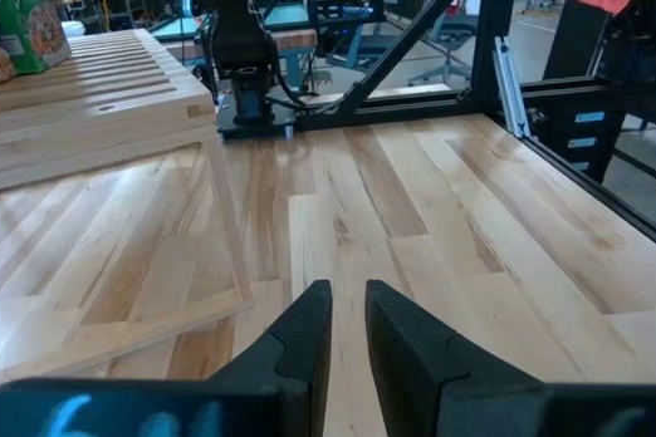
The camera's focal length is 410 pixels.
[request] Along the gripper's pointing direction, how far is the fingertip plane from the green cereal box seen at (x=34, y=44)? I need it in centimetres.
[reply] Close to 24 cm.
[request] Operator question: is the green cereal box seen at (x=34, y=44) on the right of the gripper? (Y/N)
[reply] N.
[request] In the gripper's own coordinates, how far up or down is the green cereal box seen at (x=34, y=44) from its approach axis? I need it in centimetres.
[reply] It's 8 cm up.
